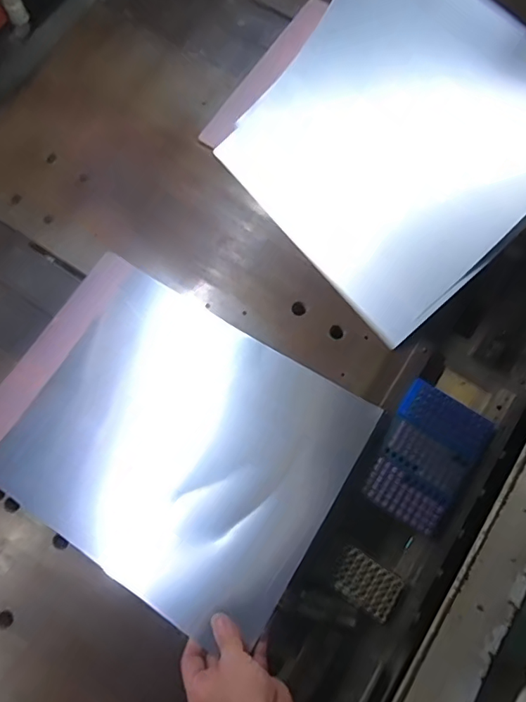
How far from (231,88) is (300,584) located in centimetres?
73.9

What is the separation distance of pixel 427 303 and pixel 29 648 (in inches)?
25.72

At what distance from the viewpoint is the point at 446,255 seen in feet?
2.114

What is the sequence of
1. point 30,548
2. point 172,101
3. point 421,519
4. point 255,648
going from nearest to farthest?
point 255,648, point 421,519, point 30,548, point 172,101

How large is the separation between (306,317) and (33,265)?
40.6 centimetres

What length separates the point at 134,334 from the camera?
0.698 metres

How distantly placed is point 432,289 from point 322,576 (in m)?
0.399

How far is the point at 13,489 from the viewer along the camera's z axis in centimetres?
63.2

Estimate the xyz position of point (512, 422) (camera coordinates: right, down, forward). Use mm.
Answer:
(325, 93, 614)

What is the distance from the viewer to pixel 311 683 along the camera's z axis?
58.1 cm

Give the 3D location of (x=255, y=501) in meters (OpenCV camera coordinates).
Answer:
(-0.007, 0.174, 0.574)

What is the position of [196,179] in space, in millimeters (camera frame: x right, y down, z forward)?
(-98, -257, 740)

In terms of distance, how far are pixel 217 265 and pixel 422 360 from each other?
317 millimetres

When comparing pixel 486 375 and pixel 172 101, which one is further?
pixel 172 101

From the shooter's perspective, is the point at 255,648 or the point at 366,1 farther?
the point at 366,1

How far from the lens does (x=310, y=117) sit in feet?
2.324

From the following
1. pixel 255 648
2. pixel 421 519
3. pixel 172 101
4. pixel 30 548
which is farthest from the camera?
pixel 172 101

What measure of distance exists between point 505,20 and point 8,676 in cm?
95.1

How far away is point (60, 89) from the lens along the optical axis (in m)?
0.769

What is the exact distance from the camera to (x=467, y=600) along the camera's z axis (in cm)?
53.3

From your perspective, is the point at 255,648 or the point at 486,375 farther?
the point at 486,375

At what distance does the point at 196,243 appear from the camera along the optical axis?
73.0 centimetres

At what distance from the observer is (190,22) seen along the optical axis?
2.705ft
